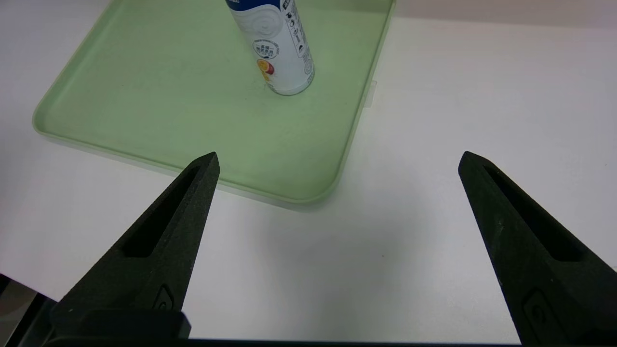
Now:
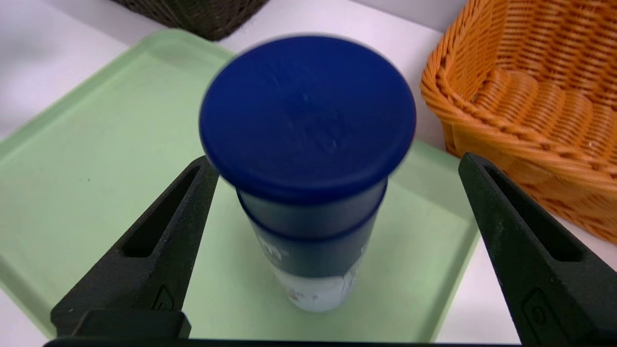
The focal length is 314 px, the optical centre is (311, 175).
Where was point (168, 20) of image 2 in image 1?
out of view
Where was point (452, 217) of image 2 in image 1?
[375, 15]
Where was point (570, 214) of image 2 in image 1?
out of view
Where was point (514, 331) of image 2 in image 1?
[427, 62]
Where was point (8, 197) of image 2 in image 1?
[73, 113]
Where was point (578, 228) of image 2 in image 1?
out of view
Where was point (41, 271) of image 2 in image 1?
[114, 140]
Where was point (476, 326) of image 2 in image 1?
[401, 69]
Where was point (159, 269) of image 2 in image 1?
on the gripper
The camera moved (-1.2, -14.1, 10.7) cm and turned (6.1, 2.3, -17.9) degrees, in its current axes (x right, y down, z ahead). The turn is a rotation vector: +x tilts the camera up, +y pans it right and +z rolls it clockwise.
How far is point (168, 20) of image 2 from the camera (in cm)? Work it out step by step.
Same point in image 1: out of view, so can't triangulate
Depth ≈ 35.7 cm
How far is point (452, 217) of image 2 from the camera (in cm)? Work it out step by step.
Same point in image 1: (375, 15)
Lens distortion: small
Corrected for the turn = (375, 15) rotated by (-6.1, -2.3, 17.9) degrees = (398, 79)
Parallax in y = 79 - 217 = -138 px
Pixels from centre = 79 - 175 = -96 px
Depth = (focal length × move down - pixels from centre × move ahead) / parallax = (314 × (-14.1) - (-96) × 10.7) / (-138) = (-4427.4 - (-1027.2)) / (-138) = -3400.2 / (-138) = 24.6 cm
